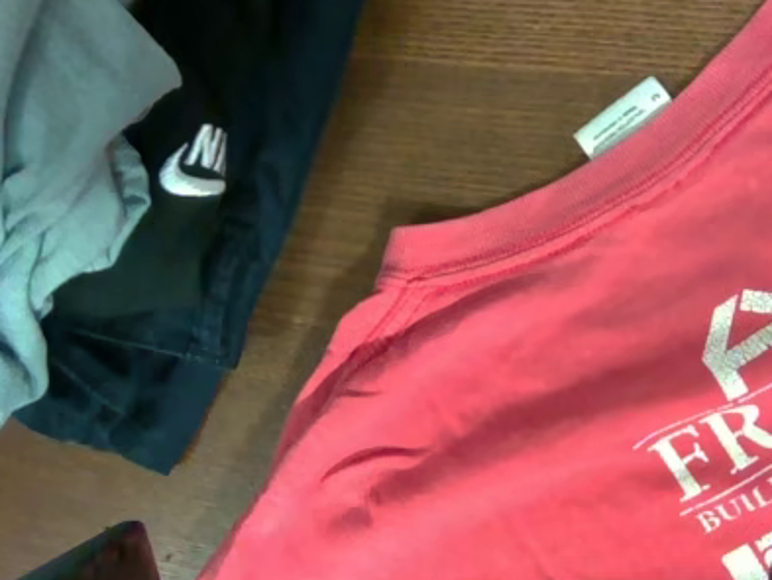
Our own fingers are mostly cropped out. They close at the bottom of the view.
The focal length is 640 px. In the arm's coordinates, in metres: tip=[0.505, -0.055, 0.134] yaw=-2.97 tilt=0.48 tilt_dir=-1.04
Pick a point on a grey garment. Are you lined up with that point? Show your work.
Grey garment: at (2, 67)
Spot straight below the gripper: (532, 419)
Offset right in the image ~ -0.132 m
Offset up in the image ~ 0.100 m
Image right, in the arm's axes = (cos(yaw), sin(yaw)) = (cos(-2.97), sin(-2.97)) = (-0.985, -0.171)
Image up, in the arm's axes = (-sin(yaw), cos(yaw)) = (0.171, -0.985)
Move = offset right * image right + offset up * image up = -0.132 * (-0.985, -0.171) + 0.100 * (0.171, -0.985) = (0.147, -0.076) m
Target = tip + move = (0.505, -0.055) + (0.147, -0.076) = (0.652, -0.131) m
Length of the move = sqrt(0.147**2 + (-0.076)**2) = 0.165 m
Lined up (within 0.02 m)? 0.165 >= 0.02, so no
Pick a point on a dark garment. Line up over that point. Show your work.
Dark garment: at (138, 366)
Spot straight below the gripper: (532, 419)
Offset right in the image ~ -0.144 m
Offset up in the image ~ 0.017 m
Image right, in the arm's axes = (cos(yaw), sin(yaw)) = (cos(-2.97), sin(-2.97)) = (-0.985, -0.171)
Image up, in the arm's axes = (-sin(yaw), cos(yaw)) = (0.171, -0.985)
Move = offset right * image right + offset up * image up = -0.144 * (-0.985, -0.171) + 0.017 * (0.171, -0.985) = (0.145, 0.008) m
Target = tip + move = (0.505, -0.055) + (0.145, 0.008) = (0.650, -0.047) m
Length of the move = sqrt(0.145**2 + 0.008**2) = 0.145 m
Lined up to begin with (within 0.02 m)? 0.145 >= 0.02, so no
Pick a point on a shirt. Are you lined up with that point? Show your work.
Shirt: at (753, 333)
Spot straight below the gripper: (532, 419)
Offset right in the image ~ 0.074 m
Offset up in the image ~ 0.031 m
Image right, in the arm's axes = (cos(yaw), sin(yaw)) = (cos(-2.97), sin(-2.97)) = (-0.985, -0.171)
Image up, in the arm's axes = (-sin(yaw), cos(yaw)) = (0.171, -0.985)
Move = offset right * image right + offset up * image up = 0.074 * (-0.985, -0.171) + 0.031 * (0.171, -0.985) = (-0.068, -0.043) m
Target = tip + move = (0.505, -0.055) + (-0.068, -0.043) = (0.437, -0.098) m
Length of the move = sqrt((-0.068)**2 + (-0.043)**2) = 0.080 m
Lined up (within 0.02 m)? 0.080 >= 0.02, so no
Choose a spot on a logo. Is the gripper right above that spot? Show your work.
Logo: at (207, 152)
Spot straight below the gripper: (532, 419)
Offset right in the image ~ -0.102 m
Offset up in the image ~ 0.089 m
Image right, in the arm's axes = (cos(yaw), sin(yaw)) = (cos(-2.97), sin(-2.97)) = (-0.985, -0.171)
Image up, in the arm's axes = (-sin(yaw), cos(yaw)) = (0.171, -0.985)
Move = offset right * image right + offset up * image up = -0.102 * (-0.985, -0.171) + 0.089 * (0.171, -0.985) = (0.116, -0.070) m
Target = tip + move = (0.505, -0.055) + (0.116, -0.070) = (0.621, -0.125) m
Length of the move = sqrt(0.116**2 + (-0.070)**2) = 0.135 m
Lined up (within 0.02 m)? 0.135 >= 0.02, so no
